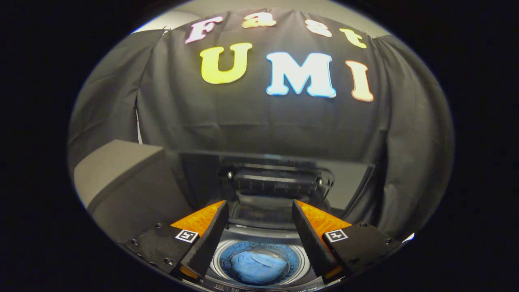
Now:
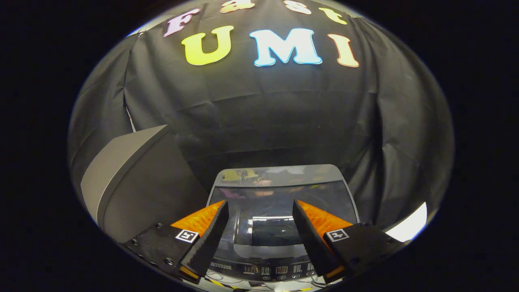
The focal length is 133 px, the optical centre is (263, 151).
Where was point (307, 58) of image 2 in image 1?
[321, 89]
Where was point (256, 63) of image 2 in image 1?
[268, 90]
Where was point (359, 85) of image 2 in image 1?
[371, 121]
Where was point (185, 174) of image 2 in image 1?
[172, 198]
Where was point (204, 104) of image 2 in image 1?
[210, 126]
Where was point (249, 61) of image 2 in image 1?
[261, 86]
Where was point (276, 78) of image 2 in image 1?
[286, 110]
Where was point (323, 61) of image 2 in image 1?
[337, 94]
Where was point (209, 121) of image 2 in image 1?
[212, 144]
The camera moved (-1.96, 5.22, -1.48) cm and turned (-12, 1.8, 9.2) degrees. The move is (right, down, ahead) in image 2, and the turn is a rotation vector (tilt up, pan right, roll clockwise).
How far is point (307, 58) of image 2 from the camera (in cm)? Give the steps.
Match in image 1: (321, 89)
Lens distortion: too large to triangulate
Depth: about 50.2 cm
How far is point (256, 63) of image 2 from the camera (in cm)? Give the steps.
Match in image 1: (268, 90)
Lens distortion: too large to triangulate
Depth: about 54.6 cm
